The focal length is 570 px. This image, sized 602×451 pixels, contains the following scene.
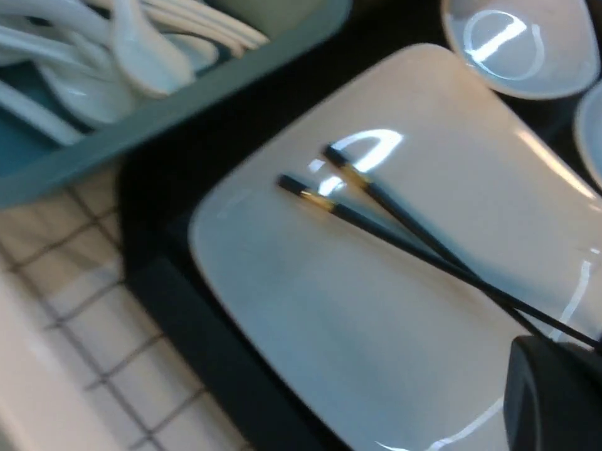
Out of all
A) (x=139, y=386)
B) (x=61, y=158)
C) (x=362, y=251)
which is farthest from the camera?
(x=362, y=251)

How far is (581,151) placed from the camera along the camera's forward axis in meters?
0.387

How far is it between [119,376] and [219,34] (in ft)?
0.689

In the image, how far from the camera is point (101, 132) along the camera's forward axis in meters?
0.255

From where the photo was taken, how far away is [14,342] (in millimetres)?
169

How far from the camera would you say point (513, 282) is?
1.168 ft

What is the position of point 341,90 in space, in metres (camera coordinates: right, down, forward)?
(0.026, -0.088, 0.370)

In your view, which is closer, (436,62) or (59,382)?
(59,382)

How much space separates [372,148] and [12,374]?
0.842ft

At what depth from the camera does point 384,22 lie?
15.98 inches

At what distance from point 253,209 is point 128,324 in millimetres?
93

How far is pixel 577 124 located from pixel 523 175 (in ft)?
0.181

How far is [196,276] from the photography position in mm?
312

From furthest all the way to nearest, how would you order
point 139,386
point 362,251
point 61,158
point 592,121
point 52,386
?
point 592,121, point 362,251, point 139,386, point 61,158, point 52,386

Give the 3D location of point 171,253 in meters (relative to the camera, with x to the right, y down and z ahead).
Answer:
(-0.070, 0.015, 0.311)

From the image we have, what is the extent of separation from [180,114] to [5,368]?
138mm

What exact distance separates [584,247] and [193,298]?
25.9 cm

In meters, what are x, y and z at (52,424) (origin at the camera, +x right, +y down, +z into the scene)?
(-0.069, 0.056, 0.163)

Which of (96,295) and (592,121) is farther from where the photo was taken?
(592,121)

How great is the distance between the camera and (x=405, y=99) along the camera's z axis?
0.383 meters

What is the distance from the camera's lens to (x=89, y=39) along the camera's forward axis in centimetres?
33.5

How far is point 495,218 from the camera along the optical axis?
0.369 metres

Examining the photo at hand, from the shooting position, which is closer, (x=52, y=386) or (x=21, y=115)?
(x=52, y=386)
